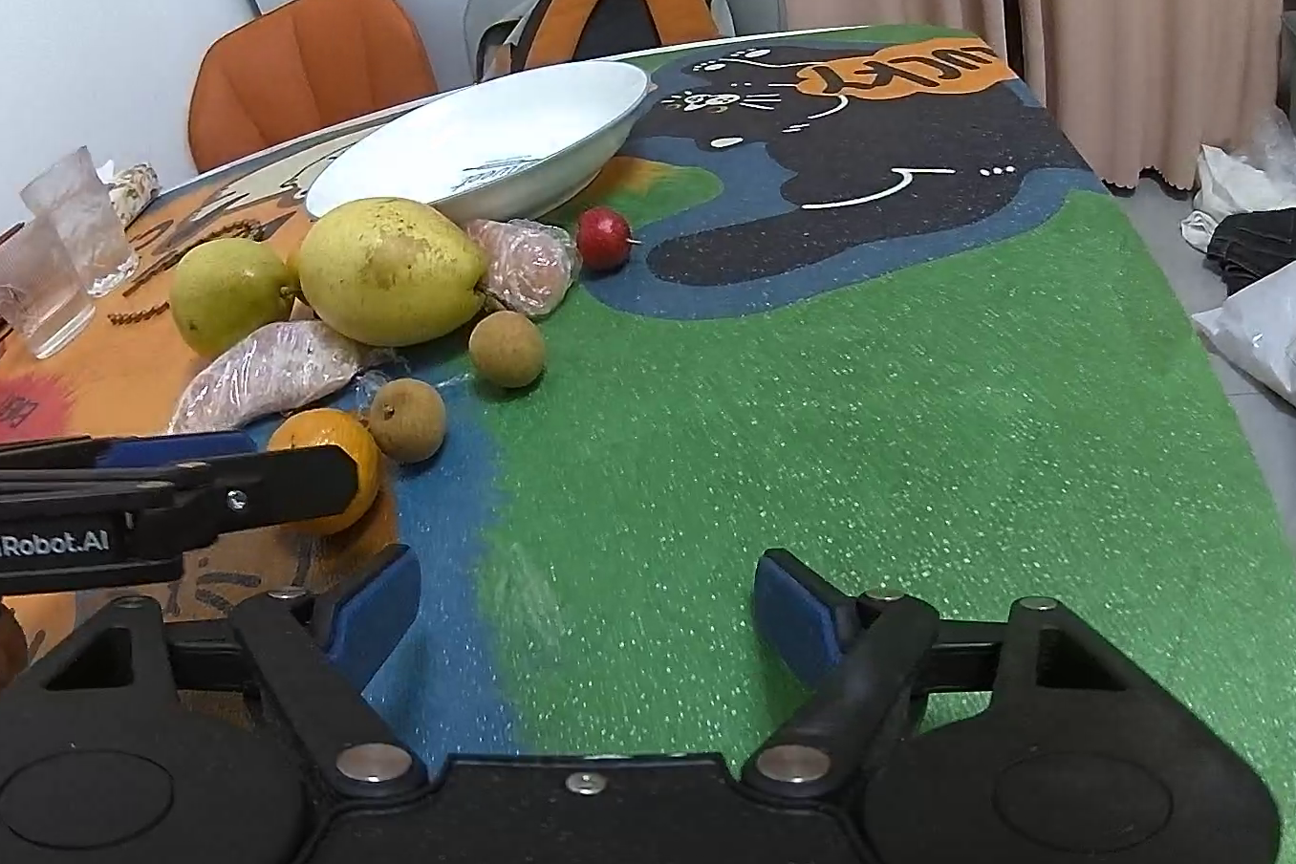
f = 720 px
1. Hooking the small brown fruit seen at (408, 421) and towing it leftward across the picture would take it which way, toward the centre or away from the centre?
away from the centre
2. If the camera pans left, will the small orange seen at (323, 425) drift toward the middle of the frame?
yes
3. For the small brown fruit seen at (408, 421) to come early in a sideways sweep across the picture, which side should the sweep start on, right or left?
left
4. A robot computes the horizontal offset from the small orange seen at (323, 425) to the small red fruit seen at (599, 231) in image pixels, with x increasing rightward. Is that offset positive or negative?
positive
